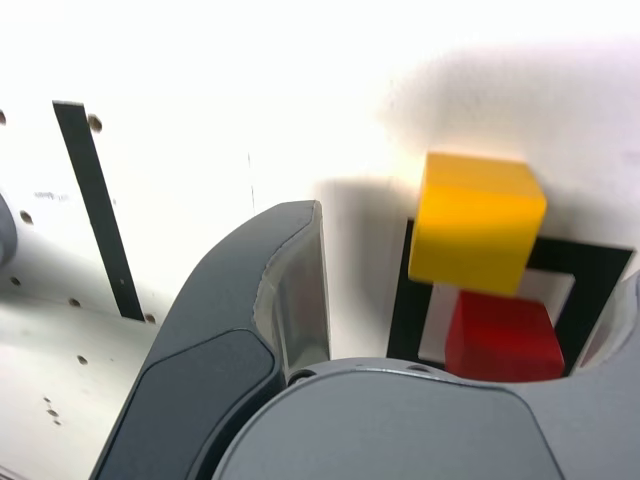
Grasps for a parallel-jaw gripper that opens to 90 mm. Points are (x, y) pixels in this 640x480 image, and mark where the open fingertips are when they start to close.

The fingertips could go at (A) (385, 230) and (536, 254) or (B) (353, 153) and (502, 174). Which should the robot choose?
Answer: A

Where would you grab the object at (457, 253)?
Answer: [[389, 218], [552, 200]]

